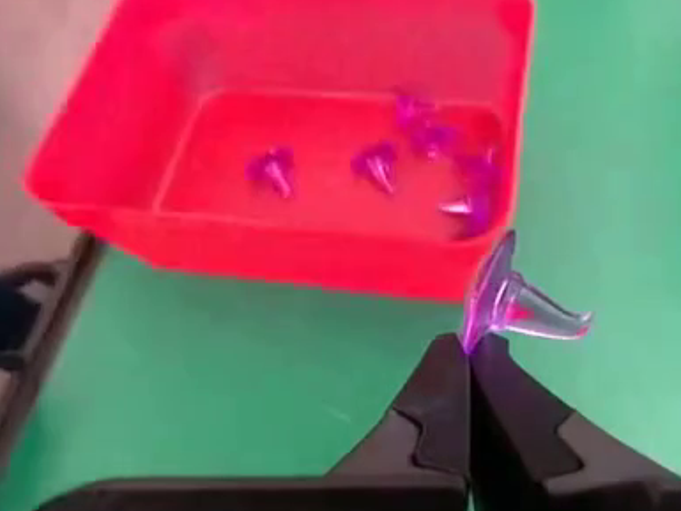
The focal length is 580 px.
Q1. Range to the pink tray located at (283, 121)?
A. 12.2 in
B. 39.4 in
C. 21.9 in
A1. A.

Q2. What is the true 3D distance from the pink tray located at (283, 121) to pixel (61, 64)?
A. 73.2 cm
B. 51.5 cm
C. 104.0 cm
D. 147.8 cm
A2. D.

